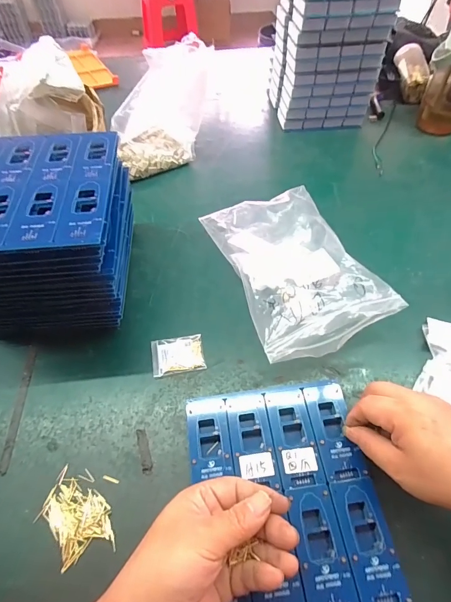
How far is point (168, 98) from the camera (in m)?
0.55
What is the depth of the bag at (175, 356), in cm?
41.4
